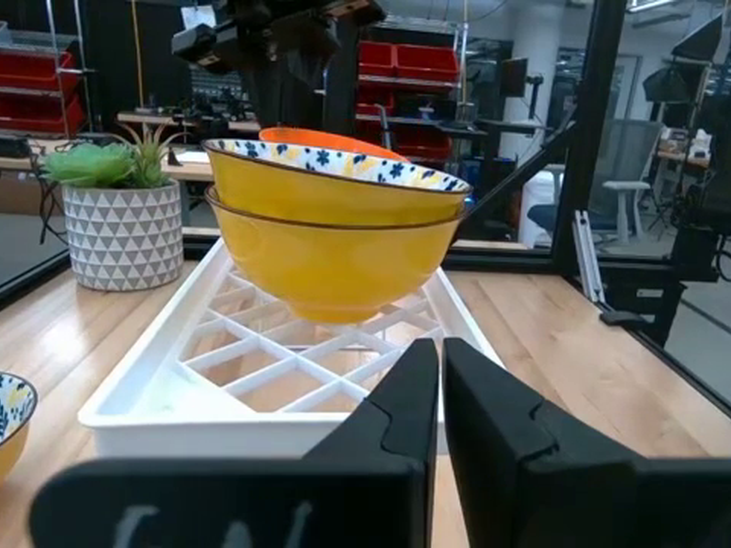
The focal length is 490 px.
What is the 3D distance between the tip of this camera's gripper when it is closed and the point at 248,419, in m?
0.076

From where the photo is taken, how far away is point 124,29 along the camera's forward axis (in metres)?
4.739

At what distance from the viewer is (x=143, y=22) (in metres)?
4.726

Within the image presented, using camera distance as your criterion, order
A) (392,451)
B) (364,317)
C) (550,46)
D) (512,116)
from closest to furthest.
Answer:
(392,451)
(364,317)
(512,116)
(550,46)

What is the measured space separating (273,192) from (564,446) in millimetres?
149

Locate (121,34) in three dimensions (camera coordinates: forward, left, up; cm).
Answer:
(474.6, 227.8, 224.3)

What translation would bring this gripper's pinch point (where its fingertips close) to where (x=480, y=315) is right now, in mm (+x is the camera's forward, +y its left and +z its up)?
(507, -129, -33)

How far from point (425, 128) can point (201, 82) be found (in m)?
2.215

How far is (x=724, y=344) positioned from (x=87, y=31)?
565.9cm

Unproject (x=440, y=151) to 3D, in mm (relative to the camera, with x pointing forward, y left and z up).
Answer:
(4622, -714, 1155)

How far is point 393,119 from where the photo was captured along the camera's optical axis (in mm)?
4564

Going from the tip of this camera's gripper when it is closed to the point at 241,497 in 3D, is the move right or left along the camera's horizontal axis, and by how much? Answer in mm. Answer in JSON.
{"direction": "left", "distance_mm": 26}

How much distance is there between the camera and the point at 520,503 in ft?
0.196

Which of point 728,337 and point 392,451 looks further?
point 728,337

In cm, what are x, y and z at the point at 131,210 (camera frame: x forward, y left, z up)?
(60.3, 27.7, 7.5)

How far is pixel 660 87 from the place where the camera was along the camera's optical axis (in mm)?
3618

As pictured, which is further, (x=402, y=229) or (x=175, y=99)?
(x=175, y=99)

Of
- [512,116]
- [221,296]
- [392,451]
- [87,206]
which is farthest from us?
[512,116]

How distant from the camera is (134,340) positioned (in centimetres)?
51.7

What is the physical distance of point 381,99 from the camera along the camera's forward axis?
15.300 ft

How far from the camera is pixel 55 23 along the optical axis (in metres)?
4.701

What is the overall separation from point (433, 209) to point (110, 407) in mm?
133

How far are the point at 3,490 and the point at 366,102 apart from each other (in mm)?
4666

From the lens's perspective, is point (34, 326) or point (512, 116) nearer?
point (34, 326)

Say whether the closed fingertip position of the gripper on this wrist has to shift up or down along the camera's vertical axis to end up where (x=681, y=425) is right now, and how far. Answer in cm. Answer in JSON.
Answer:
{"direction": "down", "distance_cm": 11.3}

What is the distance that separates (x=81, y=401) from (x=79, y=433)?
0.144ft

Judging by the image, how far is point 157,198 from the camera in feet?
2.030
